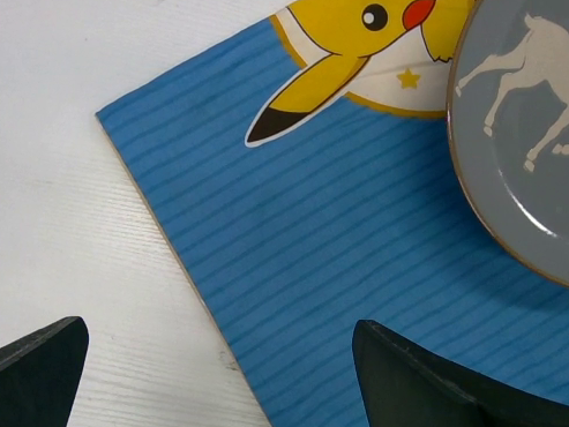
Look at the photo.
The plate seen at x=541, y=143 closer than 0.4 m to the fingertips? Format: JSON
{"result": true}
